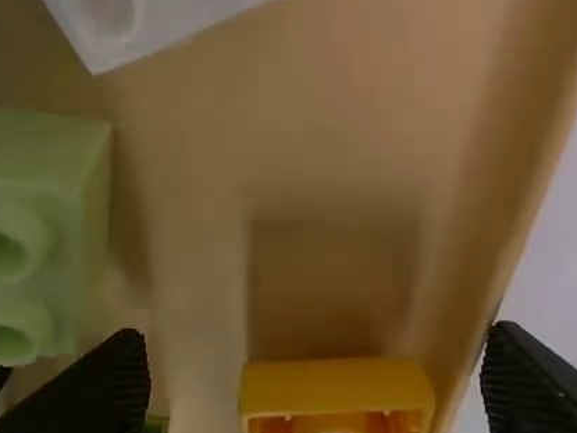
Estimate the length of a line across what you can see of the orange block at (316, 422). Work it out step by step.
True size ≈ 3.1 cm
Edges: (242, 422), (430, 422)
Size in pixels = 430 - 242 = 188 px
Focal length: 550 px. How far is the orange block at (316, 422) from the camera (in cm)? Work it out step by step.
Distance = focal length × true size / size in pixels = 550 × 3.1 / 188 = 9.1 cm
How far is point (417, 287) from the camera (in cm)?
10.4
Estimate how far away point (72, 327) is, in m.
0.073
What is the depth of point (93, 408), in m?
0.072
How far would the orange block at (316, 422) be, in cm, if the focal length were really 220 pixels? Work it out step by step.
Distance = focal length × true size / size in pixels = 220 × 3.1 / 188 = 3.6 cm
